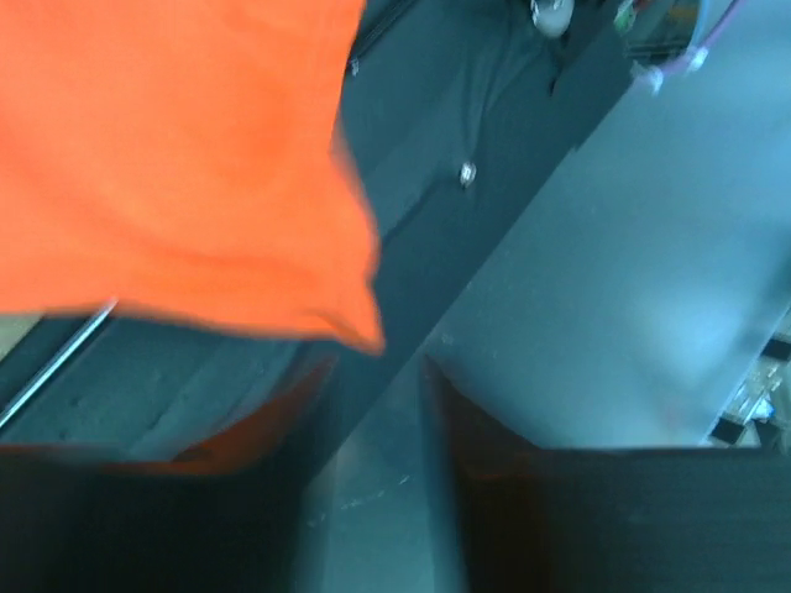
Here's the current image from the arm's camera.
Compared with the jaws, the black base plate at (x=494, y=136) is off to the right.
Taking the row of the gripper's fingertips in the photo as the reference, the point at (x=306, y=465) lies below it.
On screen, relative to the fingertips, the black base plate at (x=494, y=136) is higher.
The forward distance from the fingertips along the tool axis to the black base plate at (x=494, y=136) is 147 mm.
